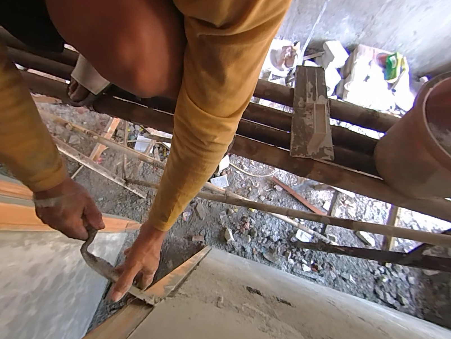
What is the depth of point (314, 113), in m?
0.504
